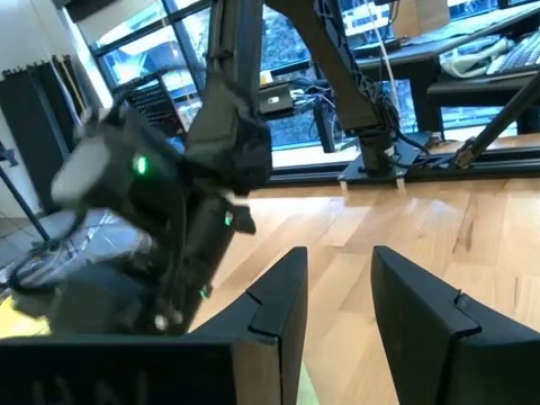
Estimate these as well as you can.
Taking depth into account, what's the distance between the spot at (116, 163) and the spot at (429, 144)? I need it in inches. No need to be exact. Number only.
24

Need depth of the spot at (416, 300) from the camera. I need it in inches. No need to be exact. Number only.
3

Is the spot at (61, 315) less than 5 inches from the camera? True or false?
False.

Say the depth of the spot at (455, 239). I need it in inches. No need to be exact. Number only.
17

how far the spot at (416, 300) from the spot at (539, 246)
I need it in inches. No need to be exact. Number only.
16

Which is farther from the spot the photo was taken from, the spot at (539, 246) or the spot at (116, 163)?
spot at (539, 246)

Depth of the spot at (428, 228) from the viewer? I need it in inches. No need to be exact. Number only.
18

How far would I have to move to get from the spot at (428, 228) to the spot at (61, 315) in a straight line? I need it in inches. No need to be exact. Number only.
16

